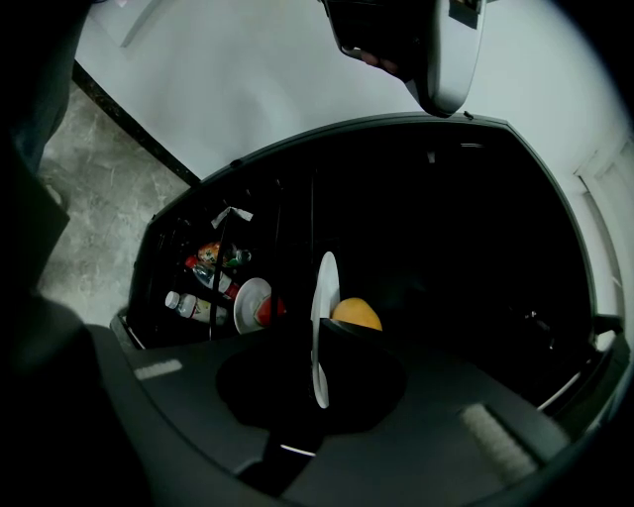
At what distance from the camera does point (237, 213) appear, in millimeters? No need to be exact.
approximately 320 mm
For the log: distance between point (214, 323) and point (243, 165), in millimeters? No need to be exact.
approximately 287 mm
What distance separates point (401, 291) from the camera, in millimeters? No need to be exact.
approximately 363 mm
